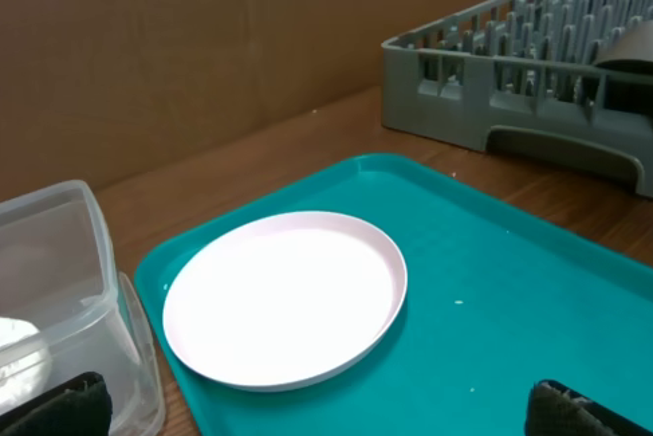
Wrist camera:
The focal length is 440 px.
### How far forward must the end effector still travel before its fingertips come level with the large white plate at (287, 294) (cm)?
22.3 centimetres

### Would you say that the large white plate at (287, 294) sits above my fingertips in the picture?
yes

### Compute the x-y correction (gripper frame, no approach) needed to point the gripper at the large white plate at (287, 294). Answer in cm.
left: 2.6 centimetres; down: 11.7 centimetres

